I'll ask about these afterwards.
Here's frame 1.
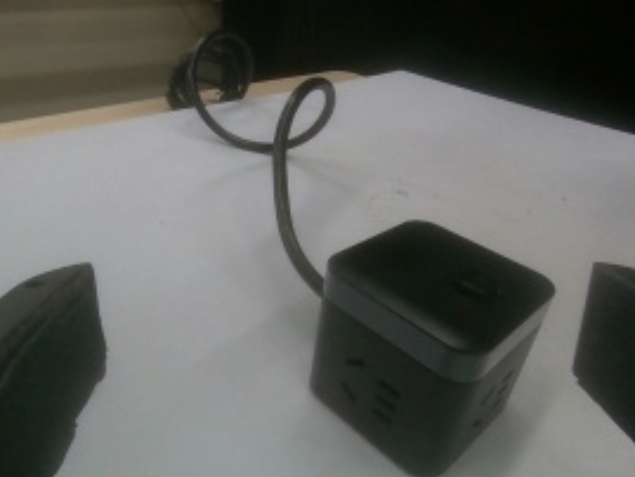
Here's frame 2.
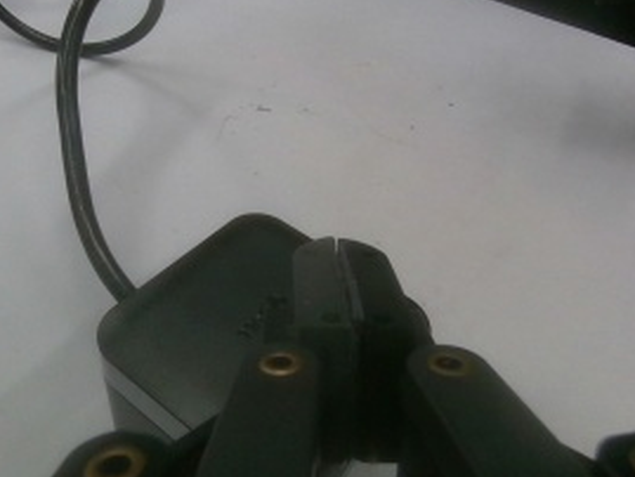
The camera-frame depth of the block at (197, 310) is 4.3 inches.
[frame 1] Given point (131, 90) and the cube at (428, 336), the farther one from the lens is point (131, 90).
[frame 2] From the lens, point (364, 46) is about 14.6 inches away.
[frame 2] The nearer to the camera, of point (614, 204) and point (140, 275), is point (140, 275).
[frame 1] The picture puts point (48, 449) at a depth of 2.7 inches.
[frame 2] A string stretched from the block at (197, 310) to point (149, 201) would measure 4.6 inches.
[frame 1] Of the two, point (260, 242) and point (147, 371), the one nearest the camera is point (147, 371).
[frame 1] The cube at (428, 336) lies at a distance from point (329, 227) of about 6.5 inches.
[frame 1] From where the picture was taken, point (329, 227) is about 12.0 inches away.
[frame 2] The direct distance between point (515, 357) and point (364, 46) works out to 10.1 inches.
